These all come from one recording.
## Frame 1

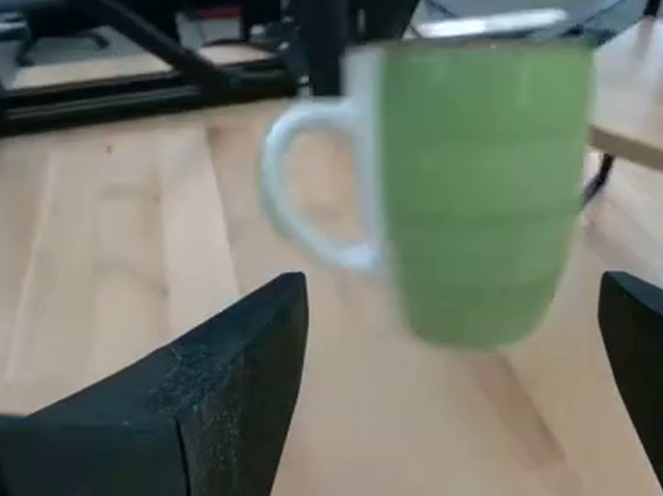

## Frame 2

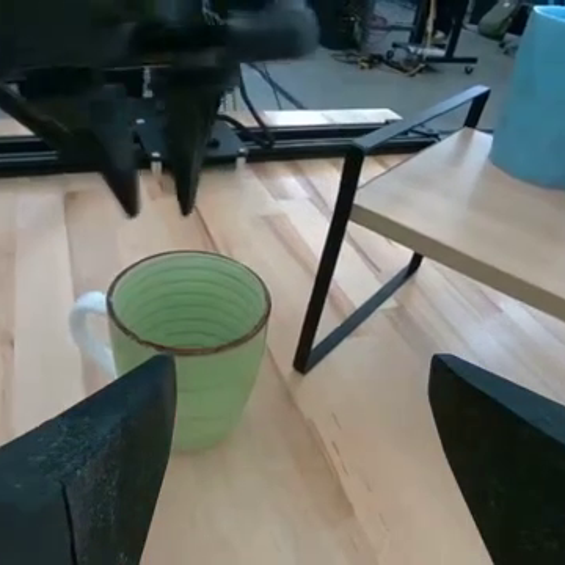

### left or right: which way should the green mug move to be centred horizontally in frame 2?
right

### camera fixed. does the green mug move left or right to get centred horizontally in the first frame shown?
left

